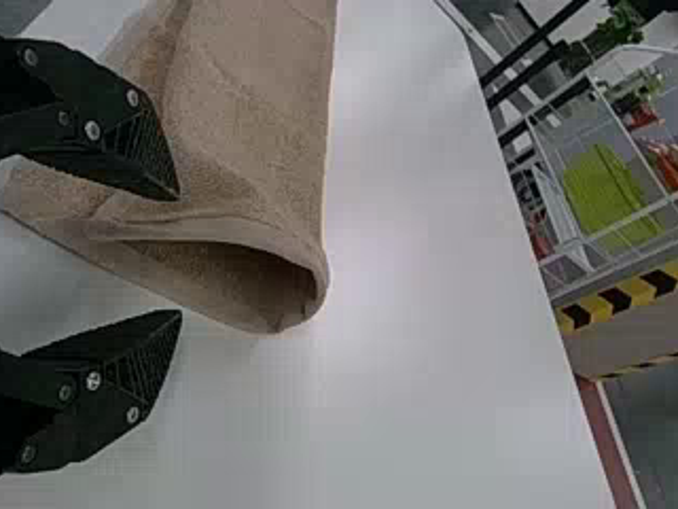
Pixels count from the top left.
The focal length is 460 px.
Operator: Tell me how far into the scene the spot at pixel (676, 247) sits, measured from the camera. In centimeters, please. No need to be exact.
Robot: 193 cm.
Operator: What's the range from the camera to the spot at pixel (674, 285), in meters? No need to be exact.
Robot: 1.94 m.
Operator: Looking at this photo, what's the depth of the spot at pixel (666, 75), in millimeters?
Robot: 1864 mm.
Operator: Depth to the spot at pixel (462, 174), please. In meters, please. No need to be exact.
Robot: 0.61 m.
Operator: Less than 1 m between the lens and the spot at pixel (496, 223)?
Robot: Yes.
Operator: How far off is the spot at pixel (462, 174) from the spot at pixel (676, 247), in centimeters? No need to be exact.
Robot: 183 cm.
